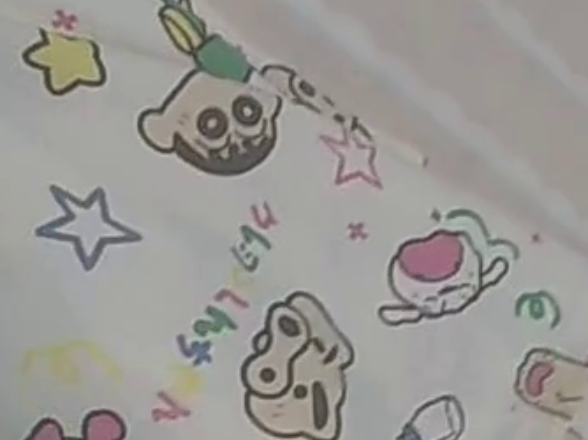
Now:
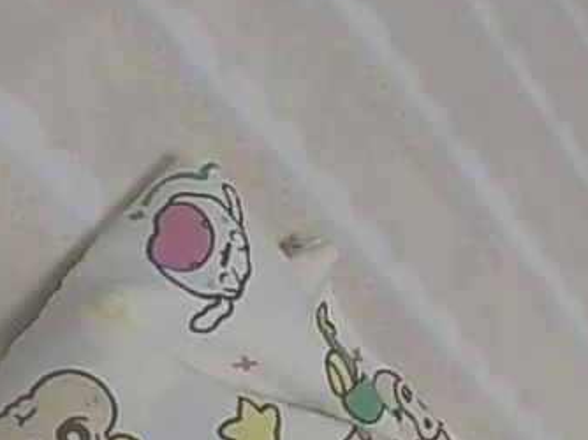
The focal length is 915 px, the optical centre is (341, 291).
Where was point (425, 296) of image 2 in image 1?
[320, 4]
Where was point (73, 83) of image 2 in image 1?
out of view
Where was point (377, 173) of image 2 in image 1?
out of view
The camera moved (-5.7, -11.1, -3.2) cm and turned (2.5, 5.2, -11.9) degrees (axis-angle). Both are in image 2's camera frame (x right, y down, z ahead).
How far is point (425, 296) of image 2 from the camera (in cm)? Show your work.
In image 1: (320, 4)
Lens distortion: too large to triangulate
Depth by eye: about 41.6 cm
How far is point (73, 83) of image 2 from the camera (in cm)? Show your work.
In image 1: out of view, so can't triangulate
Depth by eye: about 29.3 cm
